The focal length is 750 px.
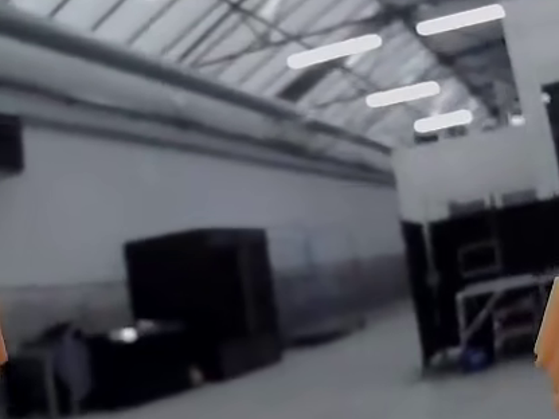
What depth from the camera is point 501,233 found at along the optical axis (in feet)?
22.319

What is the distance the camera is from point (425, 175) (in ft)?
25.304

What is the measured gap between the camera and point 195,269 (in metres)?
6.575

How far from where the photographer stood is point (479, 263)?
6879 millimetres

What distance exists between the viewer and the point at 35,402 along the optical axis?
5428 mm

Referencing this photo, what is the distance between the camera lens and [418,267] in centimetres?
715.1

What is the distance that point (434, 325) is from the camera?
7.033 meters

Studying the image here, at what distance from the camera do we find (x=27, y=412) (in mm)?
5460
